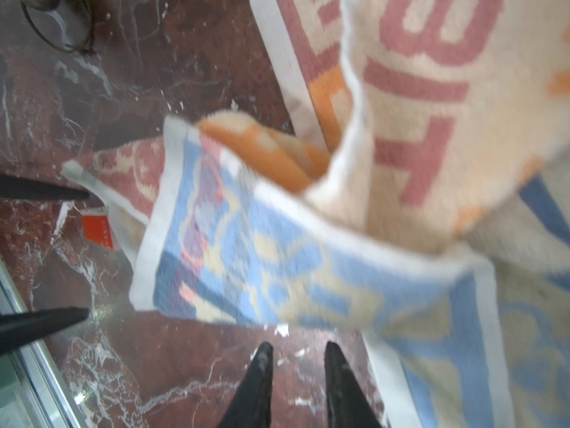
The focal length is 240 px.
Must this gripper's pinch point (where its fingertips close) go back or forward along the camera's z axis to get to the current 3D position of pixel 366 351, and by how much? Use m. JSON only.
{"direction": "forward", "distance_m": 0.028}

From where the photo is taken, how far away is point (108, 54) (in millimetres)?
194

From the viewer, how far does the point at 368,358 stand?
12.2 cm

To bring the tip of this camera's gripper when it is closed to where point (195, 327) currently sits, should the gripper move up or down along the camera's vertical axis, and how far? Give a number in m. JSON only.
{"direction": "down", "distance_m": 0.022}

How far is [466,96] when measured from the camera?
0.090 m

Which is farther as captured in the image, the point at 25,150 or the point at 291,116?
the point at 25,150

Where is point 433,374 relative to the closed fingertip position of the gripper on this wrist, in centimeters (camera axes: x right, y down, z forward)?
(6.2, 1.5, 0.8)

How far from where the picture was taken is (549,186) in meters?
0.085

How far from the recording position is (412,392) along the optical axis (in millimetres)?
113

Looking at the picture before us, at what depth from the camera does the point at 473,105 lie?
0.089 metres

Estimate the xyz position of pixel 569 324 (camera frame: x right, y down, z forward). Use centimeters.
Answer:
(11.0, 4.0, 8.7)

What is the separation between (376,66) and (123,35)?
190 millimetres

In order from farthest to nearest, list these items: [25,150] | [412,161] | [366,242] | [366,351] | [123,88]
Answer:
[25,150], [123,88], [366,351], [412,161], [366,242]

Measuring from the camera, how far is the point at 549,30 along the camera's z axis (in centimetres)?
7.9

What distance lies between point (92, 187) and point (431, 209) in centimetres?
19.4

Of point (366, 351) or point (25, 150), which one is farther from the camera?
point (25, 150)

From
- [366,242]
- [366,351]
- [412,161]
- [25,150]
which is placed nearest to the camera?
[366,242]

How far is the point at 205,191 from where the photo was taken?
0.113 m

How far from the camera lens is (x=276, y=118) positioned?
13.8cm

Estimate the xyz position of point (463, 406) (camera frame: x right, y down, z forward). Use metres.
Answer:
(0.076, 0.077, 0.099)

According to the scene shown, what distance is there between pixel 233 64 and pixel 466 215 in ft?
0.475

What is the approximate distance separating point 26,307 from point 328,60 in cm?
36.0

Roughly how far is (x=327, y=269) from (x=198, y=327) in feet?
0.413

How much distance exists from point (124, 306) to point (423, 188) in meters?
0.224

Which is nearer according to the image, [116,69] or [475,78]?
[475,78]

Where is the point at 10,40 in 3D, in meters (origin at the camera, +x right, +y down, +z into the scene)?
(-0.269, -0.161, 0.251)

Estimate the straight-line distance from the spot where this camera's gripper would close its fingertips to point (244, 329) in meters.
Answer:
0.067
